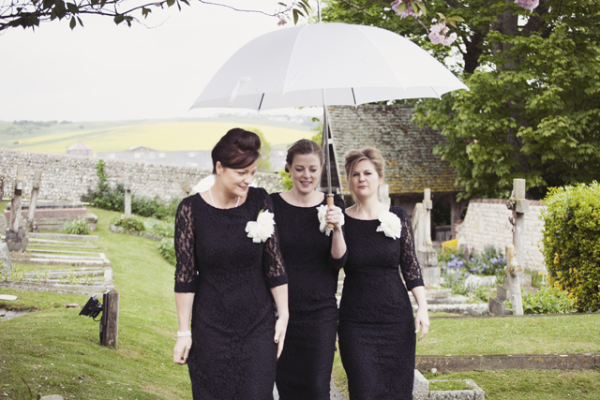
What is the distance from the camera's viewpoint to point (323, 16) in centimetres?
1830

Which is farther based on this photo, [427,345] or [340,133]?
[340,133]

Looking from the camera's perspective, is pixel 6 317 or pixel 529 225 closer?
pixel 6 317

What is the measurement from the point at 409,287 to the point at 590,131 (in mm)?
13013

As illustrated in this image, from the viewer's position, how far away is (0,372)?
3979 millimetres

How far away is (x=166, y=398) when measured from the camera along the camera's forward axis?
447cm

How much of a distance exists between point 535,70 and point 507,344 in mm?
10834

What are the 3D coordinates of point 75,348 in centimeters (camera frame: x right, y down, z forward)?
(-221, 147, 516)

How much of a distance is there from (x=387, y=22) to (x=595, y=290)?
1198cm

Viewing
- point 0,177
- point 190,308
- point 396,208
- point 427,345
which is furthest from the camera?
point 0,177

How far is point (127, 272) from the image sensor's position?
11.3m

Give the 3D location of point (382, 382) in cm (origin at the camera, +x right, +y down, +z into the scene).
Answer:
(51, 113, 324)

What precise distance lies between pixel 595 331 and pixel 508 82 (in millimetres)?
10299

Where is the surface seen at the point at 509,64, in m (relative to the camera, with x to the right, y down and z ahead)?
(6.22, -4.03, 15.56)

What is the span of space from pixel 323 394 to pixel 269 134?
75.2 metres

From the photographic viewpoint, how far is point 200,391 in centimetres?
273

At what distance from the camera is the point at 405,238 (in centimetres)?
339

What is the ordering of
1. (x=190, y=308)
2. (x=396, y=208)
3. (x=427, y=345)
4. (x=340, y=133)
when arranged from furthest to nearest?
(x=340, y=133)
(x=427, y=345)
(x=396, y=208)
(x=190, y=308)

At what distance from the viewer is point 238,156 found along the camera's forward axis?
2.70 metres

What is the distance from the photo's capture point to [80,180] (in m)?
26.5

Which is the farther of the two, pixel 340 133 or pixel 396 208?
pixel 340 133

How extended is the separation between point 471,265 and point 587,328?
27.9 feet

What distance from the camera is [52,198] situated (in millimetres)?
26594
